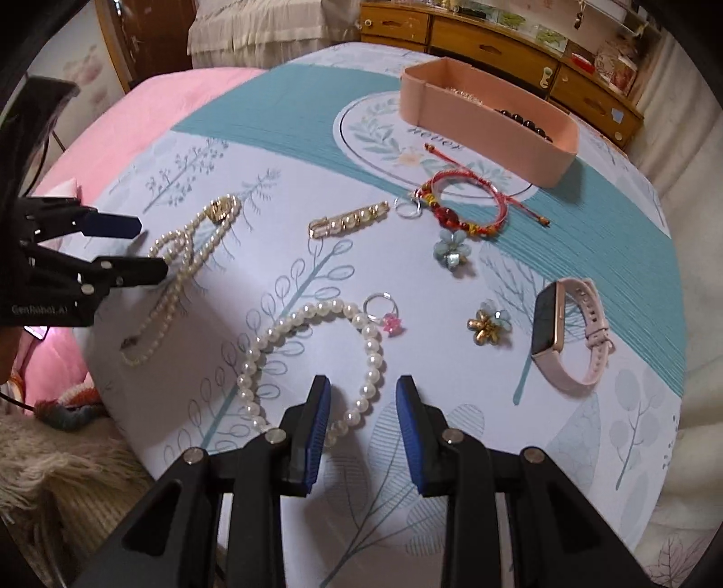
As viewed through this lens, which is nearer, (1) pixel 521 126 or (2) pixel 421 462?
(2) pixel 421 462

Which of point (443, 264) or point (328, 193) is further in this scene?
point (328, 193)

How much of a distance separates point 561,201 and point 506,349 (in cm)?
16.2

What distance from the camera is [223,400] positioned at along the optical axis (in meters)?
0.126

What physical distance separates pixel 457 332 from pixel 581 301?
3.74 inches

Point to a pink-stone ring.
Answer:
(384, 312)

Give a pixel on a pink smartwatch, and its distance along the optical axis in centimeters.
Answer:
[570,330], 14.0 centimeters

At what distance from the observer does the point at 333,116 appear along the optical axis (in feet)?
0.732

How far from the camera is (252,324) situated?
142mm

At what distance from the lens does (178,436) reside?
0.382 ft

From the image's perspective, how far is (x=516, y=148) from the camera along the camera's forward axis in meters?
0.173

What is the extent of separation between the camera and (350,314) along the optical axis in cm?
14.4

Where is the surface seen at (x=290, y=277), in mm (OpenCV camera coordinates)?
(-41, -19, 152)

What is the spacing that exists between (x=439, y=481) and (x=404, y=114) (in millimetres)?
279

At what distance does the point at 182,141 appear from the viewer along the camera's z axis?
22.4 cm

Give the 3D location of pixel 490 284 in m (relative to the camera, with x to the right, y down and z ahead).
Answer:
(0.076, -0.016, 0.151)

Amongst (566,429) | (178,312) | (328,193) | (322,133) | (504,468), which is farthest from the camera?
(322,133)

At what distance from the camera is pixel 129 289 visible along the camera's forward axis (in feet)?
0.494

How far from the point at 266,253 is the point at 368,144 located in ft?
0.426

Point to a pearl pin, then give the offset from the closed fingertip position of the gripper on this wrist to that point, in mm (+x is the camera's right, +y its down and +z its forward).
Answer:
[348,220], offset (-10, -92, 34)

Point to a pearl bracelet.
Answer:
(312, 358)

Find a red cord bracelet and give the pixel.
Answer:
[466, 204]
